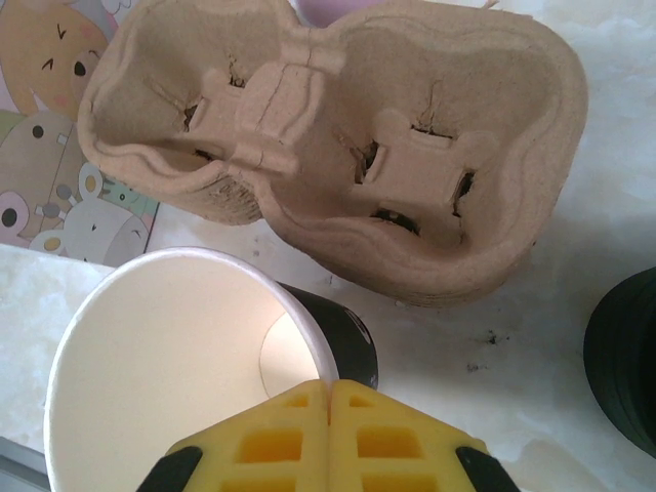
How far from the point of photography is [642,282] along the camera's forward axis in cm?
16.7

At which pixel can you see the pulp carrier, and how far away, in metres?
[338, 133], 0.167 metres

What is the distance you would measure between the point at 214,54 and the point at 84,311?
0.499 ft

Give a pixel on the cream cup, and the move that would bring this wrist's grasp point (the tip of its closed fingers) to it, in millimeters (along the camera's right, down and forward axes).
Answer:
(154, 359), offset (-62, 3, 48)

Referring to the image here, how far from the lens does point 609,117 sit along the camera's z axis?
8.05 inches

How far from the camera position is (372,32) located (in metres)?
0.161

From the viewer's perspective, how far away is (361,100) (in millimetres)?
174

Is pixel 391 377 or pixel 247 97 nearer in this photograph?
pixel 247 97

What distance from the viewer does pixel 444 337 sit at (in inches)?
8.10

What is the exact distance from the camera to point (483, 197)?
5.72 inches

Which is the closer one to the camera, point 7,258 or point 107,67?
point 107,67

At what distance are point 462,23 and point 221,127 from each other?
0.417 feet

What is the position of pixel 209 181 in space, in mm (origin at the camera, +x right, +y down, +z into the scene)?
(-47, -27, 161)

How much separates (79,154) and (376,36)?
0.165 meters

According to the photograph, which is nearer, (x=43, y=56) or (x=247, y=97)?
(x=247, y=97)

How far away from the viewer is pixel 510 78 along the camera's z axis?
0.148 meters

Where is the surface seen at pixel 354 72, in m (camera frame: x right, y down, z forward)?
(0.011, -0.075, 0.169)

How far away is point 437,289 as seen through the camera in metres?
0.125

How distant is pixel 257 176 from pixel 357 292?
9.5cm
